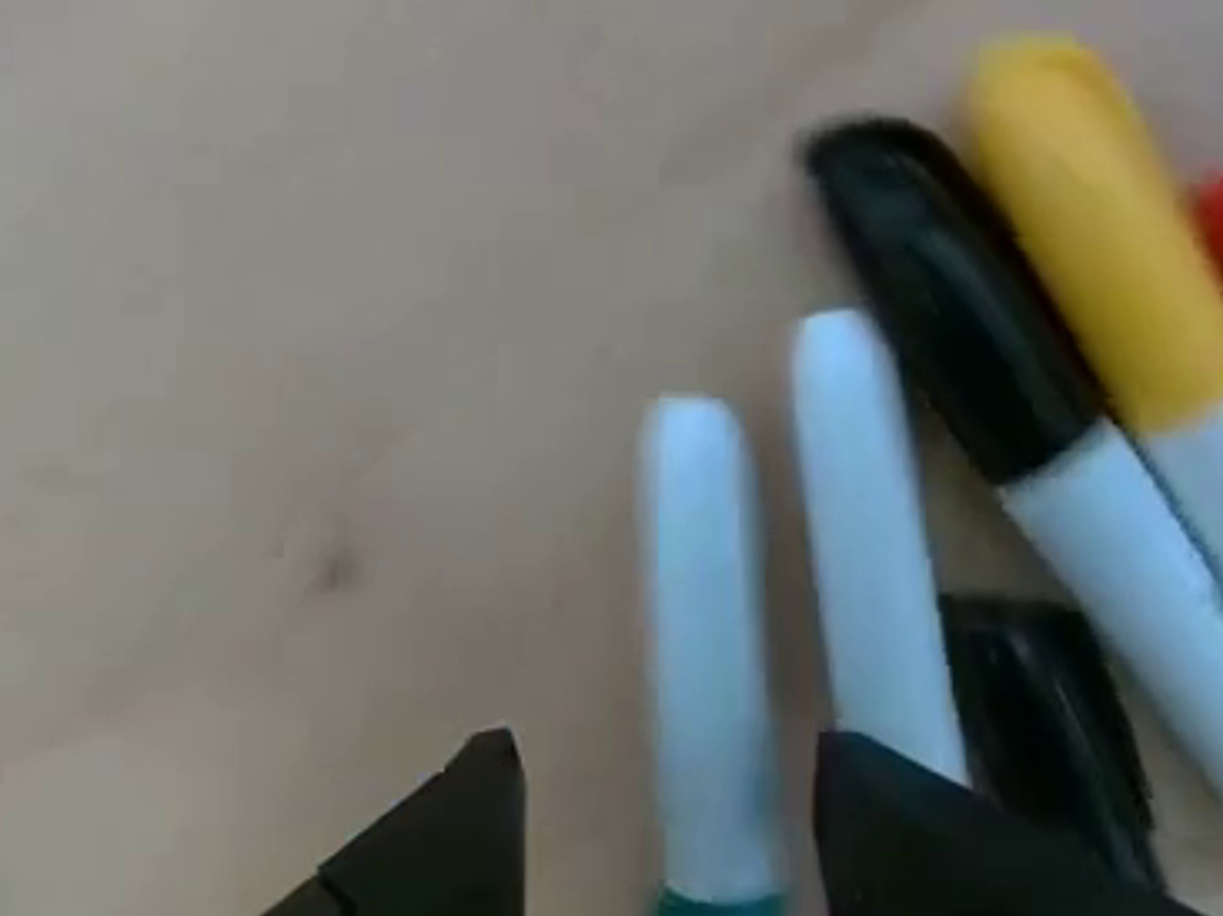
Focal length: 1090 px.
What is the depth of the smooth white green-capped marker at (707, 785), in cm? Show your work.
Real span ≈ 1.2 cm
Opposite edges: (659, 786), (776, 784)
Span in pixels = √((776 - 659)² + (786 - 784)²) = 117 px
Distance from the camera = focal length × real span / span in pixels = 1090 × 1.2 / 117 = 11.2 cm
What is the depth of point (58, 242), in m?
0.12
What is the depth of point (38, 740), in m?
0.13
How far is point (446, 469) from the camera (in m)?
0.12
